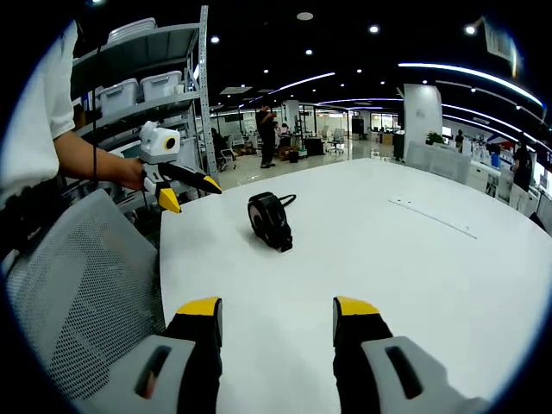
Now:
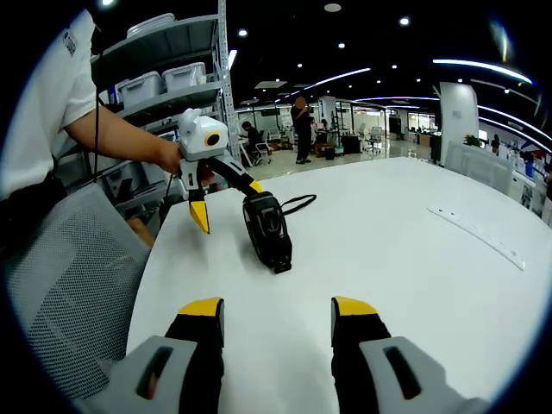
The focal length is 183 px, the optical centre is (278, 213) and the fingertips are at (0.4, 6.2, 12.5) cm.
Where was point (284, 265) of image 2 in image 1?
[287, 244]
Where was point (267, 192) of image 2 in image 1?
[269, 193]
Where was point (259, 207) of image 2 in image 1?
[266, 203]
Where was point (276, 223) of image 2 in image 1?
[281, 214]
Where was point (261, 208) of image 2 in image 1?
[268, 203]
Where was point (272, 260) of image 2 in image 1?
[278, 243]
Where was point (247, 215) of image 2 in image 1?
[256, 210]
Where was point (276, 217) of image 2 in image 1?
[280, 210]
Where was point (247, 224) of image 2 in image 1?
[253, 219]
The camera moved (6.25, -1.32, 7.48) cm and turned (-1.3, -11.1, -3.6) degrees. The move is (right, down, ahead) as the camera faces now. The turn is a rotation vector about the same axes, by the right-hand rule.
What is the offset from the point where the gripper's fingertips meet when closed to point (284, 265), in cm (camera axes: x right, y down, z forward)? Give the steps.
In image 1: (287, 244)
Lens distortion: small
Without the rotation = (287, 244) rotated by (1.3, 11.1, 3.6) degrees = (321, 242)
Disparity in x = 321 - 284 = 37 px
Pixels from centre = 321 - 278 = 43 px
Depth = (focal length * move right - pixels from centre * move ahead) / disparity = (183 * 6.25 - 43 * 7.48) / 37 = (1143.75 - 321.64) / 37 = 822.11 / 37 = 22.2 cm
Right of the camera ~ 0.7 cm
Down from the camera ~ 6.5 cm
From the fingertips = (right, down, depth) - fingertips = (0.7, 6.5, 22.2) - (0.4, 6.2, 12.5) = (0.3, 0.3, 9.7) cm
Between the fingers? no
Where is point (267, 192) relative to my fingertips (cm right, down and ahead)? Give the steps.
In image 1: (269, 193)
Lens distortion: small
Without the rotation = (269, 193) rotated by (1.3, 11.1, 3.6) degrees = (306, 189)
Disparity in x = 306 - 267 = 39 px
Pixels from centre = 306 - 278 = 28 px
Depth = (focal length * move right - pixels from centre * move ahead) / disparity = (183 * 6.25 - 28 * 7.48) / 39 = (1143.75 - 209.44) / 39 = 934.31 / 39 = 24.0 cm
Right of the camera = (x - centre x) * depth / focal length = (267 - 278) * 24.0 / 183 = -1.4 cm
Down from the camera = (y - centre y) * depth / focal length = (192 - 213) * 24.0 / 183 = -2.8 cm
From the fingertips = (right, down, depth) - fingertips = (-1.4, -2.8, 24.0) - (0.4, 6.2, 12.5) = (-1.8, -9.0, 11.5) cm
Between the fingers? no
